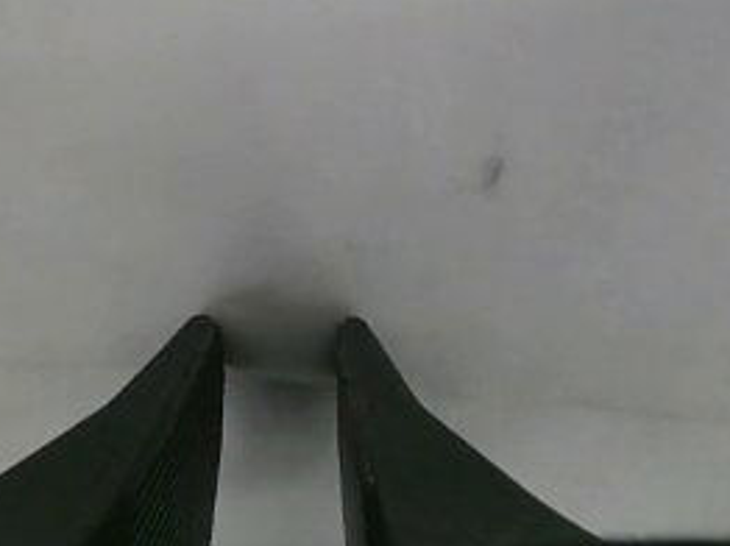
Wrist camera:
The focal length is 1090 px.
Pixel [271, 98] is how far from the camera, in inches? Just the number. 5.6
Pixel [288, 12] is how far from the camera, in inches? Just the number. 5.4
Pixel [101, 82] is how far from the camera, in inches? Just the number. 5.6
Pixel [215, 185] is how far from the camera, in inches? Just the number. 5.8
Pixel [394, 112] is how far from the camera, in inches? Just the number. 5.6
Pixel [667, 107] is how far from the camera, in inches? Just the number. 5.5
What's the camera's distance to pixel [154, 396], in inches? Just the number. 4.4
How far do you reckon pixel [394, 112] is from pixel [215, 185], in inches? Just the number. 1.0
